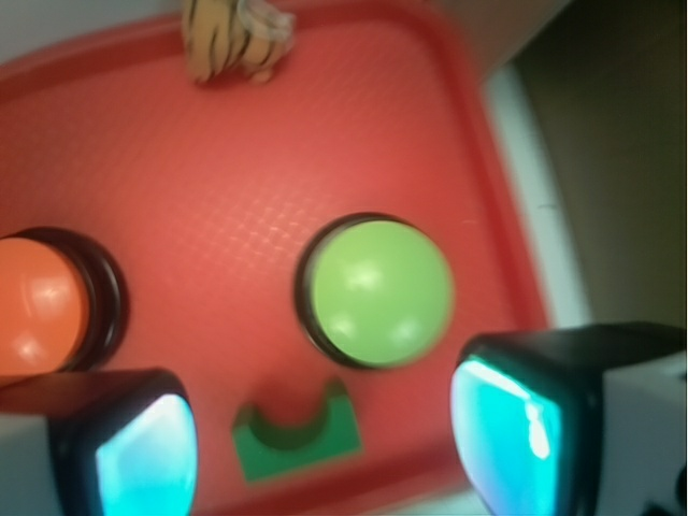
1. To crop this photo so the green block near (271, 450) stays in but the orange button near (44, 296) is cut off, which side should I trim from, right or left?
left
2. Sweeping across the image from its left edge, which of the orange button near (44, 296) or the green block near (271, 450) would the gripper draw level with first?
the orange button
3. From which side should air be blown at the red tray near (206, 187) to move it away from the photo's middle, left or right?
right
